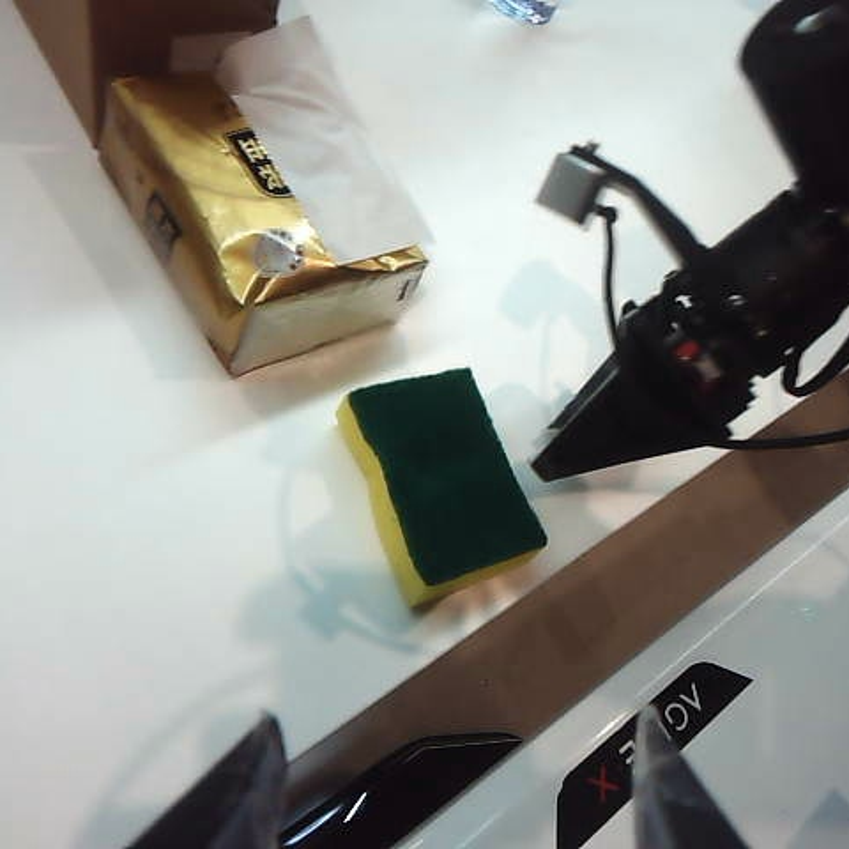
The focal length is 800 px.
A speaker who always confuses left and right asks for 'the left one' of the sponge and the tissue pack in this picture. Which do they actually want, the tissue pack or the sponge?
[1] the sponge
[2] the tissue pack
1
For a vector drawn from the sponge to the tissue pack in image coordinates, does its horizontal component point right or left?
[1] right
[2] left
2
